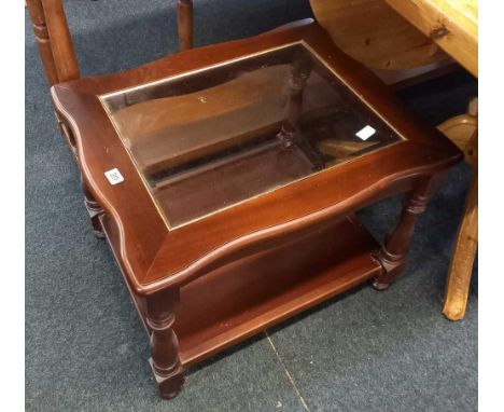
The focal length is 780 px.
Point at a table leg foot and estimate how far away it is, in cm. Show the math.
Pixel: (402, 235)
Edge pixels: (378, 289), (429, 178)
Apparent size = √((429 − 378)² + (289 − 178)²) = 122 px
True size ≈ 26.4 cm
Distance from the camera = focal length × true size / apparent size = 780 × 26.4 / 122 = 168.8 cm
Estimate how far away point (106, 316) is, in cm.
172.1
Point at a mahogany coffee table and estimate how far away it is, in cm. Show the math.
Pixel: (246, 182)
Edge pixels: (94, 224), (439, 134)
Apparent size = √((439 − 94)² + (224 − 134)²) = 357 px
True size ≈ 69.2 cm
Distance from the camera = focal length × true size / apparent size = 780 × 69.2 / 357 = 151.2 cm
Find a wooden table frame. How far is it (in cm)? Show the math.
Pixel: (236, 230)
Edge pixels: (110, 239), (459, 159)
Apparent size = √((459 − 110)² + (239 − 159)²) = 358 px
True size ≈ 66.2 cm
Distance from the camera = focal length × true size / apparent size = 780 × 66.2 / 358 = 144.2 cm
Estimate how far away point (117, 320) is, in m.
1.716
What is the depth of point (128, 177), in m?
1.397
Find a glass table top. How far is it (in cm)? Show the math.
Pixel: (240, 129)
Edge pixels: (126, 147), (372, 110)
Apparent size = √((372 − 126)² + (147 − 110)²) = 249 px
True size ≈ 48.6 cm
Distance from the camera = focal length × true size / apparent size = 780 × 48.6 / 249 = 152.2 cm
